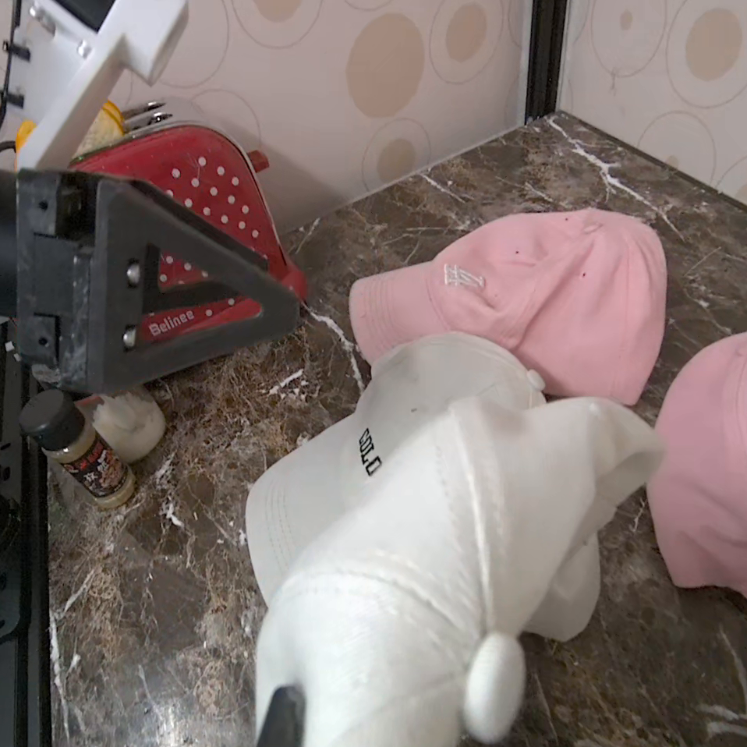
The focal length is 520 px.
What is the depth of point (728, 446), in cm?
30.3
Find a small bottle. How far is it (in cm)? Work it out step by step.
Position in the image: (51, 419)
Edges: (31, 398), (128, 498)
Apparent span = √((128 − 31)² + (498 − 398)²) = 139 px
True span ≈ 11.1 cm
Depth = focal length × true span ÷ apparent span = 520 × 11.1 ÷ 139 = 41.5 cm
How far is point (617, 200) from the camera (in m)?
0.553
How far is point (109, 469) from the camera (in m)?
0.431
